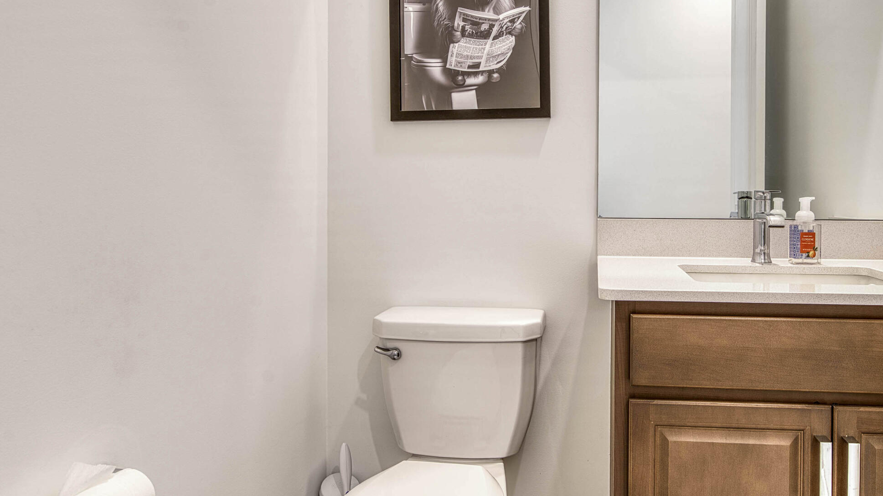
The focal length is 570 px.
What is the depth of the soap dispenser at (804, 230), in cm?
138.8
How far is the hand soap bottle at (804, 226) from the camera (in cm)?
138.8
